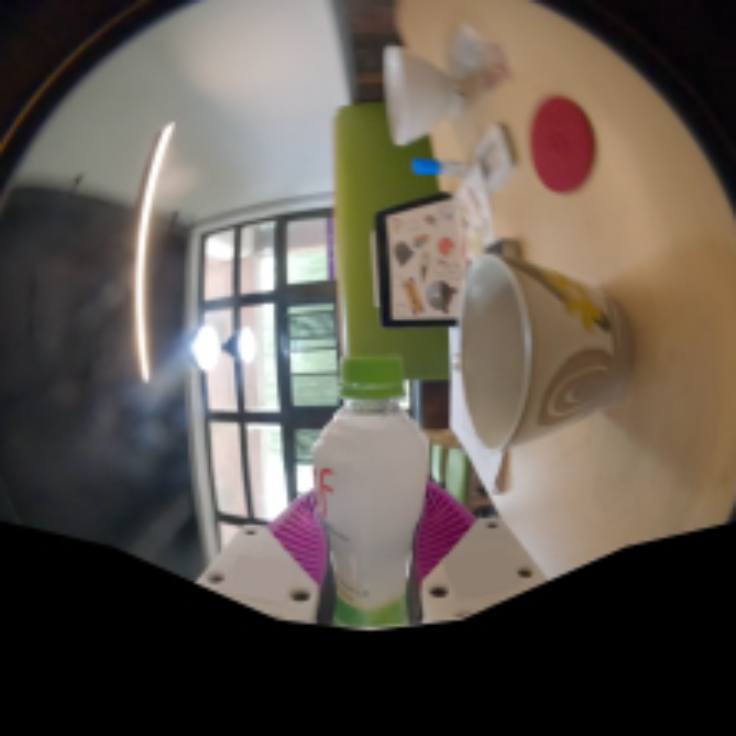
From the lens, the surface at (414, 404) is about 2.97 m away.
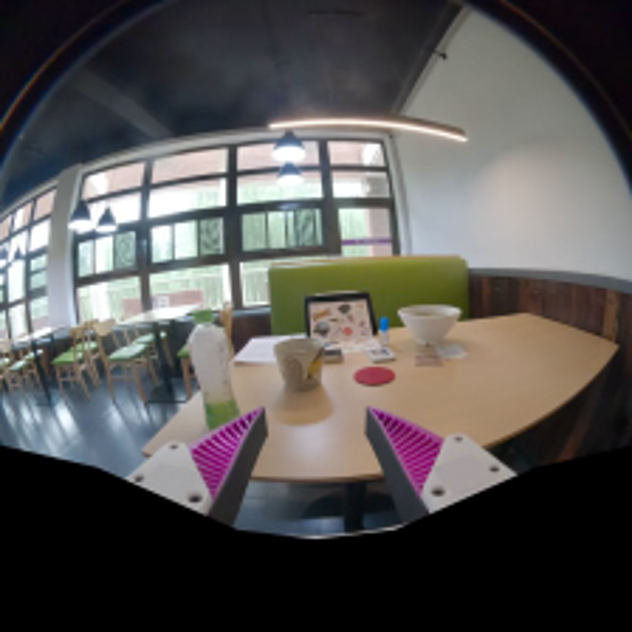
From the lens, the surface at (272, 379) is about 0.55 m away.
